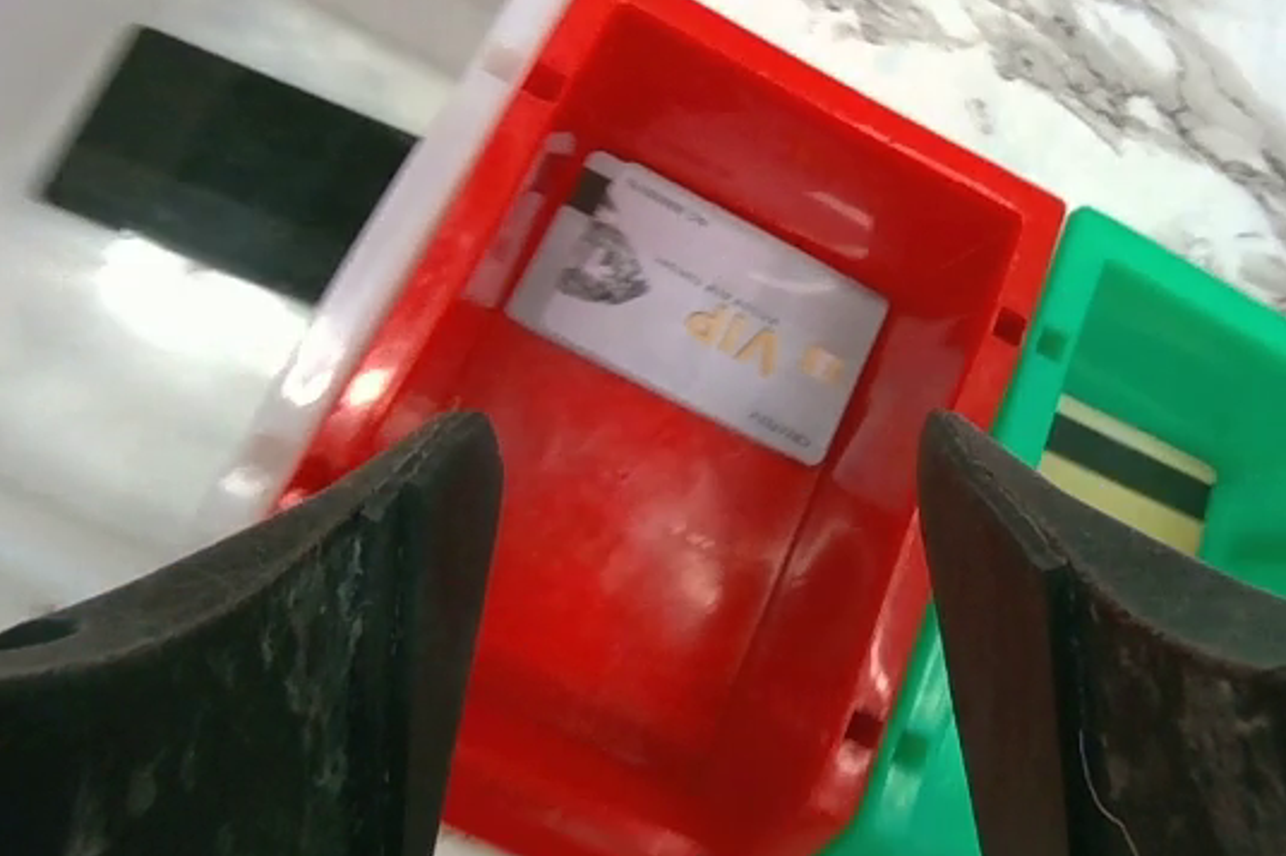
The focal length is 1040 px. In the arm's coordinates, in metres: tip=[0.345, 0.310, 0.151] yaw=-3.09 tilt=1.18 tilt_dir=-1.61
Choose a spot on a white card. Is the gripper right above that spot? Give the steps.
White card: pixel (696, 305)
Going straight down, the gripper lands at: (614, 517)
Offset right in the picture ≈ 0.021 m
Offset up in the picture ≈ 0.057 m
Picture right, in the arm's axes = (cos(yaw), sin(yaw)) = (cos(-3.09), sin(-3.09)) = (-0.999, -0.052)
Picture up, in the arm's axes = (-sin(yaw), cos(yaw)) = (0.052, -0.999)
Move = offset right × picture right + offset up × picture up = 0.021 × (-0.999, -0.052) + 0.057 × (0.052, -0.999) = (-0.018, -0.058) m
New position = tip + move = (0.345, 0.310) + (-0.018, -0.058) = (0.327, 0.252) m
Length of the move = √((-0.018)² + (-0.058)²) = 0.061 m
Lined up (within 0.02 m)? 0.061 ≥ 0.02, so no
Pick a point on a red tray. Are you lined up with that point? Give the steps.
Red tray: pixel (824, 109)
Going straight down, the gripper lands at: (614, 517)
Offset right in the picture ≈ 0.035 m
Offset up in the picture ≈ 0.080 m
Picture right, in the arm's axes = (cos(yaw), sin(yaw)) = (cos(-3.09), sin(-3.09)) = (-0.999, -0.052)
Picture up, in the arm's axes = (-sin(yaw), cos(yaw)) = (0.052, -0.999)
Move = offset right × picture right + offset up × picture up = 0.035 × (-0.999, -0.052) + 0.080 × (0.052, -0.999) = (-0.031, -0.082) m
New position = tip + move = (0.345, 0.310) + (-0.031, -0.082) = (0.314, 0.228) m
Length of the move = √((-0.031)² + (-0.082)²) = 0.088 m
Lined up (within 0.02 m)? 0.088 ≥ 0.02, so no
